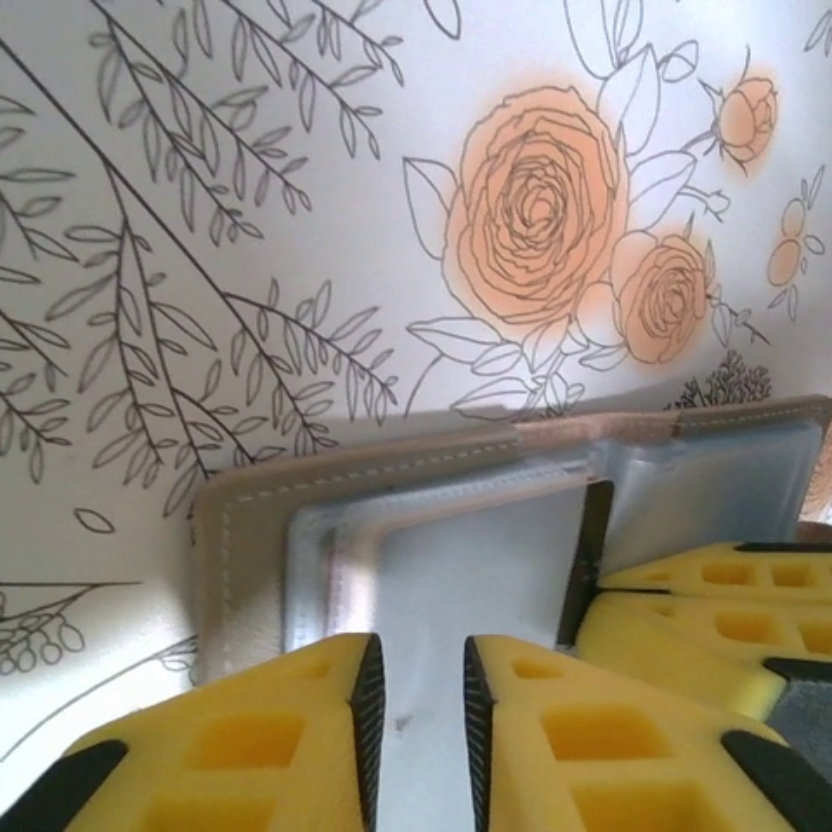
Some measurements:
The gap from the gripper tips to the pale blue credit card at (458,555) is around 0.024 meters.
